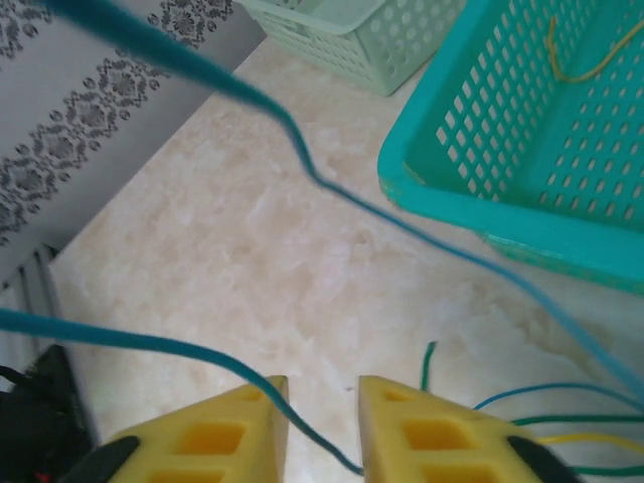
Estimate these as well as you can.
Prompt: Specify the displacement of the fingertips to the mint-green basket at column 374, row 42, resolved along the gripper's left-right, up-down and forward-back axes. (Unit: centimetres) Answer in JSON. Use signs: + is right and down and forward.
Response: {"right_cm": 4, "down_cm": -8, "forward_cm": 29}

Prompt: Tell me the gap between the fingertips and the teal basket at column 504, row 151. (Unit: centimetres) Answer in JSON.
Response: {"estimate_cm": 21}

